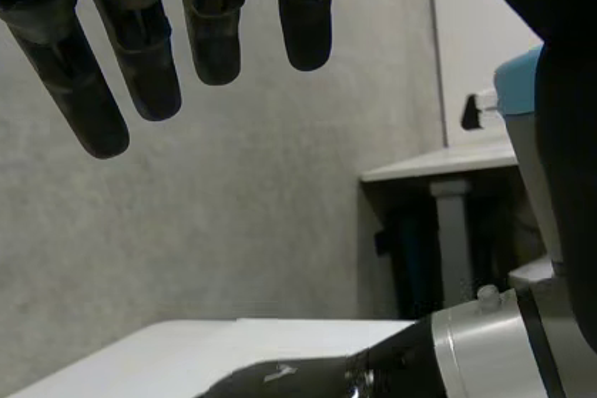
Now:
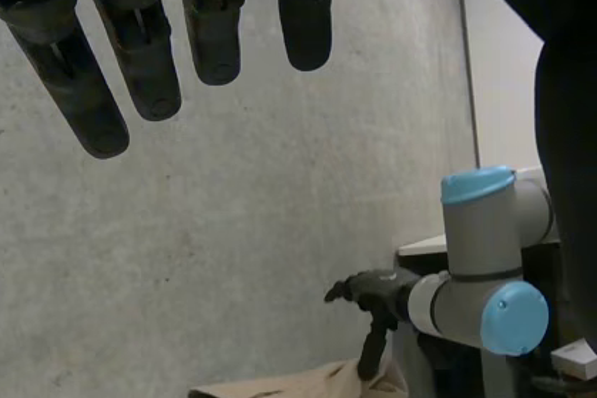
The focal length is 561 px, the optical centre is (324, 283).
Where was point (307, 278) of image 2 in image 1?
[269, 204]
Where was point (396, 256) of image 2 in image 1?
[359, 181]
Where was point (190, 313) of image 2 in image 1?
[153, 239]
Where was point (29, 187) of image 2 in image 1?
out of view
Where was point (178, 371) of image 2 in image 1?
[145, 296]
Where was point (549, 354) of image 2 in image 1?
[506, 274]
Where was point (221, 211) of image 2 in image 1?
[180, 135]
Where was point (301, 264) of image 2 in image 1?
[263, 189]
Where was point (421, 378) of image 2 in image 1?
[384, 301]
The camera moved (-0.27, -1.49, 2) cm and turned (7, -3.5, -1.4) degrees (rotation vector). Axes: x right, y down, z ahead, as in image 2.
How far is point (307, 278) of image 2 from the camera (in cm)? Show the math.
Same point in image 1: (269, 204)
Lens distortion: small
Without the rotation = (269, 204) rotated by (-7, 3.5, 1.4) degrees = (305, 272)
Shift in y = 272 - 278 = -6 px, too small to triangulate
Estimated depth ~ 134.6 cm
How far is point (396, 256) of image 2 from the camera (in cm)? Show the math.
Same point in image 1: (359, 181)
Lens distortion: small
Without the rotation = (359, 181) rotated by (-7, 3.5, 1.4) degrees = (394, 252)
Shift in y = 252 - 256 = -4 px, too small to triangulate
Estimated depth ~ 182.1 cm
